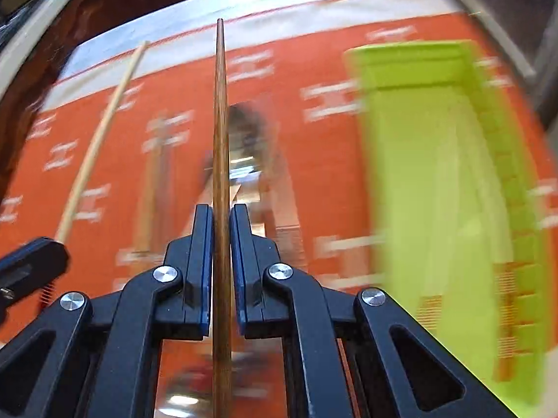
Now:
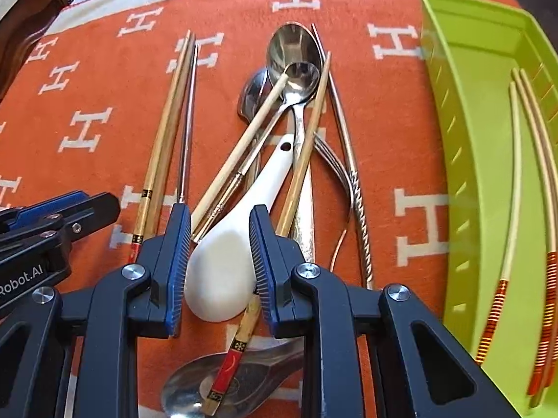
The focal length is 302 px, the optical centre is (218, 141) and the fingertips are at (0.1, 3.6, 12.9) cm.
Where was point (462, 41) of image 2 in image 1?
[400, 83]
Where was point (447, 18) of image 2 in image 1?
[382, 68]
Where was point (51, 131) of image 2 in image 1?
[61, 205]
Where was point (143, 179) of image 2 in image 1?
[139, 243]
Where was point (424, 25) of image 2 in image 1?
[360, 79]
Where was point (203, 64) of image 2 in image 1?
[177, 141]
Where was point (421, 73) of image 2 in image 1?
[357, 128]
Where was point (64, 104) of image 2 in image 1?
[69, 180]
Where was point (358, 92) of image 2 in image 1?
[301, 156]
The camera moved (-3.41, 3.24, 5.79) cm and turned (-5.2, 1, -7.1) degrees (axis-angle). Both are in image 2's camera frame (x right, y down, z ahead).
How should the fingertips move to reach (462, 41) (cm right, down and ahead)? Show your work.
In image 1: (400, 83)
Lens distortion: too large to triangulate
Depth ≈ 18.3 cm
Right of the camera ≈ 20.8 cm
Down from the camera ≈ -8.5 cm
From the fingertips = (right, down, depth) - fingertips = (20.8, -8.5, 18.3) - (0.1, 3.6, 12.9) = (20.7, -12.1, 5.4) cm
If I closed now, would that point be between the fingertips? no
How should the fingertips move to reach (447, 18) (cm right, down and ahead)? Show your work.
In image 1: (382, 68)
Lens distortion: too large to triangulate
Depth ≈ 17.5 cm
Right of the camera ≈ 18.4 cm
Down from the camera ≈ -9.9 cm
From the fingertips = (right, down, depth) - fingertips = (18.4, -9.9, 17.5) - (0.1, 3.6, 12.9) = (18.3, -13.5, 4.6) cm
If I closed now, would that point be between the fingertips? no
